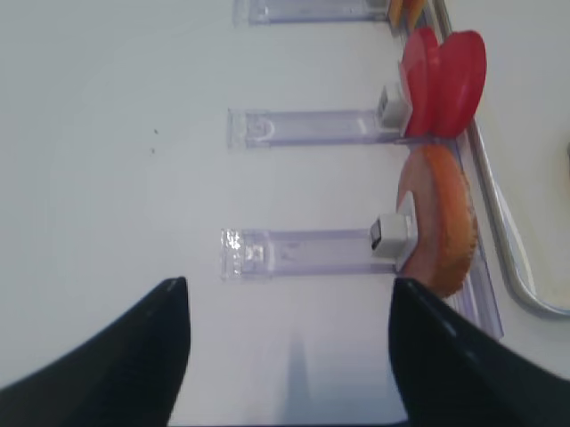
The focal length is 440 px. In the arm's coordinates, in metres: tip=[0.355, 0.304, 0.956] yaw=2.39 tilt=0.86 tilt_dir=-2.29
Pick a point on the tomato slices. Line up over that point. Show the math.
Tomato slices: at (443, 80)
Where the gripper would land: (298, 367)
Offset right in the picture ≈ 0.107 m
Offset up in the picture ≈ 0.179 m
Picture right, in the arm's axes = (cos(yaw), sin(yaw)) = (cos(2.39), sin(2.39)) = (-0.731, 0.683)
Picture up, in the arm's axes = (-sin(yaw), cos(yaw)) = (-0.683, -0.731)
Move = offset right × picture right + offset up × picture up = 0.107 × (-0.731, 0.683) + 0.179 × (-0.683, -0.731) = (-0.200, -0.058) m
Target = tip + move = (0.355, 0.304) + (-0.200, -0.058) = (0.155, 0.246) m
Length of the move = √((-0.200)² + (-0.058)²) = 0.208 m
Lined up already (within 0.02 m)? 0.208 ≥ 0.02, so no
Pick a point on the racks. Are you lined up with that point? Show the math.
Racks: at (298, 252)
Where the gripper would land: (298, 367)
Offset right in the picture ≈ 0.003 m
Offset up in the picture ≈ 0.078 m
Picture right, in the arm's axes = (cos(yaw), sin(yaw)) = (cos(2.39), sin(2.39)) = (-0.731, 0.683)
Picture up, in the arm's axes = (-sin(yaw), cos(yaw)) = (-0.683, -0.731)
Move = offset right × picture right + offset up × picture up = 0.003 × (-0.731, 0.683) + 0.078 × (-0.683, -0.731) = (-0.055, -0.055) m
Target = tip + move = (0.355, 0.304) + (-0.055, -0.055) = (0.300, 0.249) m
Length of the move = √((-0.055)² + (-0.055)²) = 0.078 m
Lined up (within 0.02 m)? 0.078 ≥ 0.02, so no
